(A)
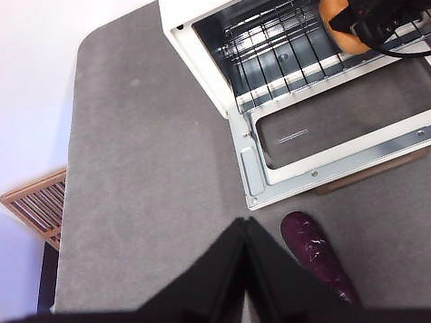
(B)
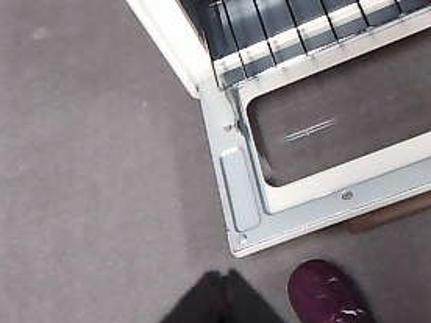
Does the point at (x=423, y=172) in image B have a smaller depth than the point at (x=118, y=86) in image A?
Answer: yes
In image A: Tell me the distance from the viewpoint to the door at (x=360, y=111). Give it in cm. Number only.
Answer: 52.7
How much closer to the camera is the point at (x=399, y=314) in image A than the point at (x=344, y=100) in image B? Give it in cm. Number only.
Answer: 50.5
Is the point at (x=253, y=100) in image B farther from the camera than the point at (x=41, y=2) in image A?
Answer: no
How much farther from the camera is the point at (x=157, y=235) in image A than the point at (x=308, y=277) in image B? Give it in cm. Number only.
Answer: 11.6
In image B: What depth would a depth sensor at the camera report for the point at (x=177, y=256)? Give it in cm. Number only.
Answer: 54.6
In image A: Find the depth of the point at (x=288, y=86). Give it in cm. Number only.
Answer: 54.5
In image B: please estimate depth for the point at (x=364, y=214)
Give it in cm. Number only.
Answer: 48.6
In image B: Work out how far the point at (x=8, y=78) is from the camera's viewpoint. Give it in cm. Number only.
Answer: 73.0
